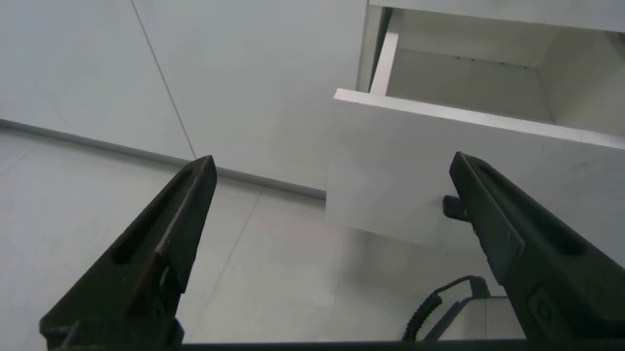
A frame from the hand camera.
Do you think point x=66, y=61 or point x=169, y=163 is closer to the camera?

point x=66, y=61

Do you think point x=132, y=245 or point x=600, y=139 is closer to the camera?

point x=132, y=245

Do you think point x=58, y=152 or the drawer at pixel x=410, y=166 is closer to the camera?

the drawer at pixel x=410, y=166

Do you think point x=37, y=84 or point x=476, y=117 is closer to the camera?

point x=476, y=117

Measure the straight-line distance from point x=476, y=117 to the drawer at pixel x=410, y=166. Give it in centimetres.

8.0 centimeters

Please determine how far apart point x=66, y=61 and point x=37, y=84 are. Give it in centimetres.

15.9 centimeters

If I drew a straight line from point x=600, y=139 to point x=169, y=163, how long would it be in centimetres?

95.3 centimeters

